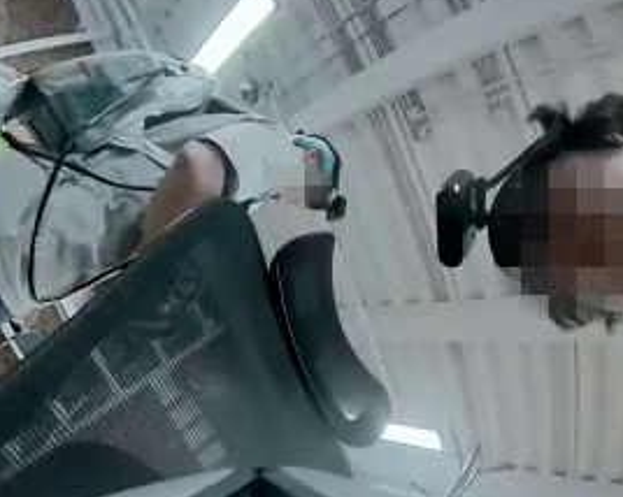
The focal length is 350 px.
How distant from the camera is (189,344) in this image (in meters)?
0.297

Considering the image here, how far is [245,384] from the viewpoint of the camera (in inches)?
14.07

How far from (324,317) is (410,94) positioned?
6.135 feet

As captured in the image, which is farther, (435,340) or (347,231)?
(347,231)

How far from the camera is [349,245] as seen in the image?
8.884 feet

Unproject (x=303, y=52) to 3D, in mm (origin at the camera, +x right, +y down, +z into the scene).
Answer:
(-22, -1317, 2241)

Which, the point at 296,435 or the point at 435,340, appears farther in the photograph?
the point at 435,340

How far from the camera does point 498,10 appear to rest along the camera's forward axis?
130.1 cm

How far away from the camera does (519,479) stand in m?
2.402

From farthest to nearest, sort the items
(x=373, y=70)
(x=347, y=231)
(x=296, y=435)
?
1. (x=347, y=231)
2. (x=373, y=70)
3. (x=296, y=435)

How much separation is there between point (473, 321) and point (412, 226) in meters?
0.710

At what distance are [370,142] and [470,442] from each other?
2523mm

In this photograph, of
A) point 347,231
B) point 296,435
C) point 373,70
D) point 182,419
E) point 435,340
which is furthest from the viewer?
point 347,231

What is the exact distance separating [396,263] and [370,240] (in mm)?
246

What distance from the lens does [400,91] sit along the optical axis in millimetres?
1875

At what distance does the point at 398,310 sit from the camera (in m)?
2.573

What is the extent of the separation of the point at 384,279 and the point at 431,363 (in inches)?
29.80

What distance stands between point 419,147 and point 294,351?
1.928 m

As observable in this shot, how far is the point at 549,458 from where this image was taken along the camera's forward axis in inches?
87.71

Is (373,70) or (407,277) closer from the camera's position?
(373,70)

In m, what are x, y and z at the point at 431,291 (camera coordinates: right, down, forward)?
(0.834, 0.288, 2.427)

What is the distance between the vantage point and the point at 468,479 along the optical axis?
41.40 inches

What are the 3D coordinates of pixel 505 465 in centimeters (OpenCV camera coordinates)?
(169.1, 175.0, 251.8)
